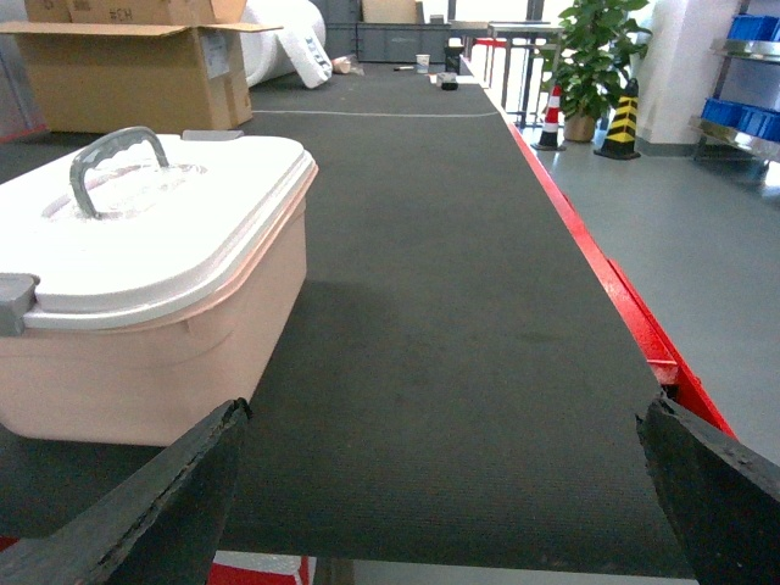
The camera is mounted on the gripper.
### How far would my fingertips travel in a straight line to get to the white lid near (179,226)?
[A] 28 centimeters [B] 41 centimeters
A

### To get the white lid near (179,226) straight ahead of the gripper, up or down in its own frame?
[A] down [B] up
A

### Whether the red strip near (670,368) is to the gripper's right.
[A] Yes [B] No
A

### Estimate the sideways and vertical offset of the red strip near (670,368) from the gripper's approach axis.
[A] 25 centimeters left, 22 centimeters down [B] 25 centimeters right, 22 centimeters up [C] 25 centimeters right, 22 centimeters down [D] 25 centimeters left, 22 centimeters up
C

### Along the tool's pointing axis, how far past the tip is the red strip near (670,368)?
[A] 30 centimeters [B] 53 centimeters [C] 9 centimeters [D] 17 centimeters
A

